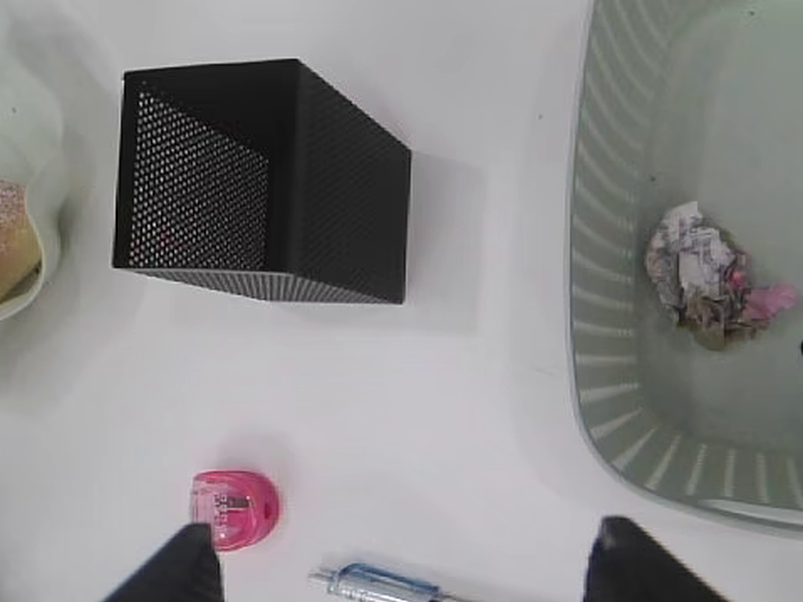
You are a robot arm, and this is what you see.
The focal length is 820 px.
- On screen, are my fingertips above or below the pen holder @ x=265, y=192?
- below
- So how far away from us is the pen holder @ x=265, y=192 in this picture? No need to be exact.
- 39 centimeters
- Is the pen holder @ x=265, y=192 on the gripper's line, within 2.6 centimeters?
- no
